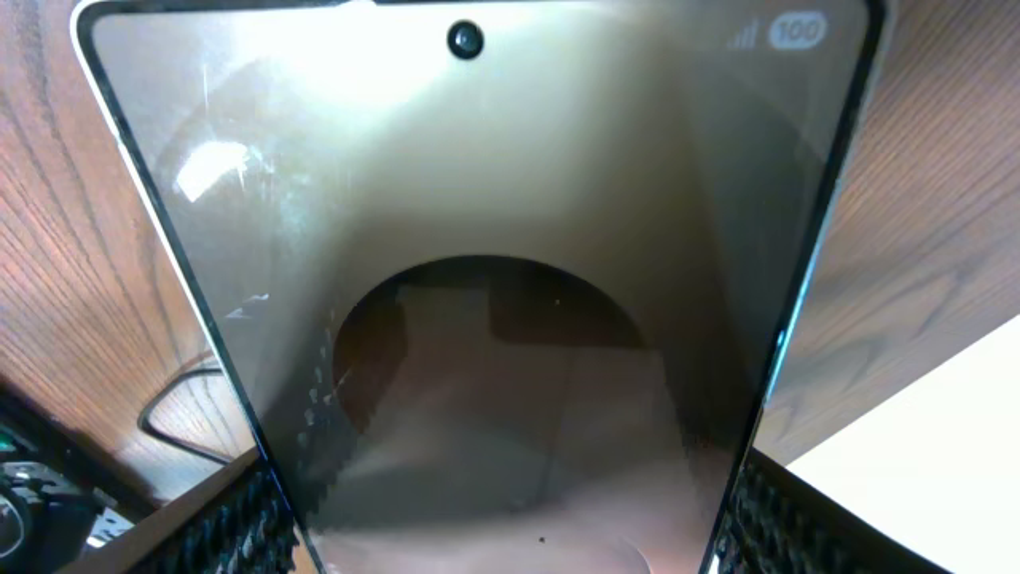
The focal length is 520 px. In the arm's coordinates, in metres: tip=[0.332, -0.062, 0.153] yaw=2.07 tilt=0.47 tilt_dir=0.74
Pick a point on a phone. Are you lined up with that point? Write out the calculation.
Phone: at (486, 196)
Spot straight below the gripper: (510, 471)
Gap right in the picture ≈ -0.001 m
Gap up in the picture ≈ 0.052 m
Picture right, in the arm's axes = (cos(yaw), sin(yaw)) = (cos(2.07), sin(2.07)) = (-0.479, 0.878)
Picture up, in the arm's axes = (-sin(yaw), cos(yaw)) = (-0.878, -0.479)
Move = gap right × picture right + gap up × picture up = -0.001 × (-0.479, 0.878) + 0.052 × (-0.878, -0.479) = (-0.045, -0.026) m
New position = tip + move = (0.332, -0.062) + (-0.045, -0.026) = (0.287, -0.088) m
Distance to move = √((-0.045)² + (-0.026)²) = 0.052 m
Lined up (within 0.02 m)? 0.052 ≥ 0.02, so no
